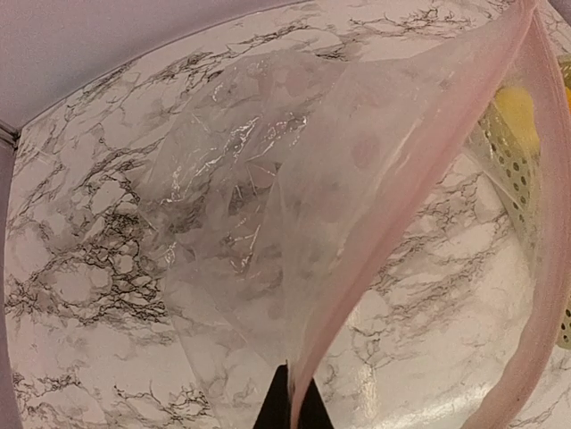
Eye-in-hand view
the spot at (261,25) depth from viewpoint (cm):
38.0
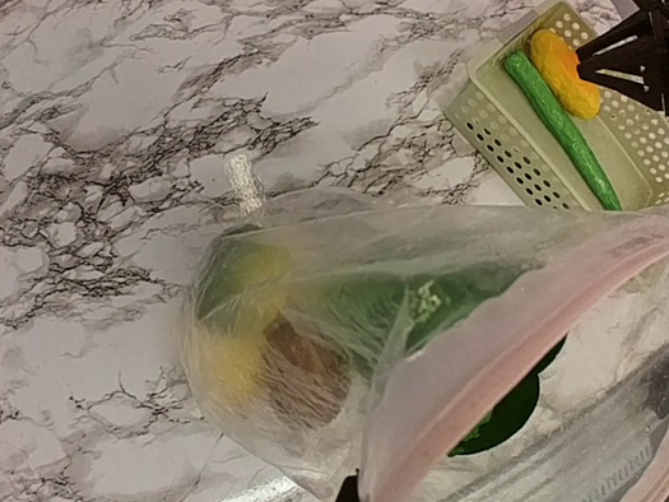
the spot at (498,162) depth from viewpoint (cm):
41.0
